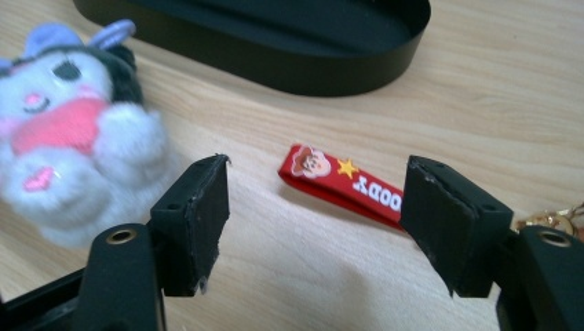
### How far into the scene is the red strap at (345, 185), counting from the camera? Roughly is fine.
13 centimeters

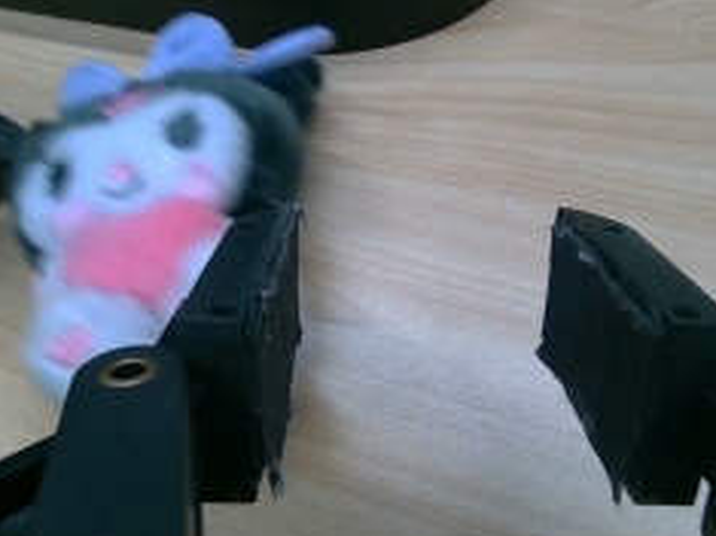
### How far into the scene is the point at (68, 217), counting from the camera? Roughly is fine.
14 centimeters

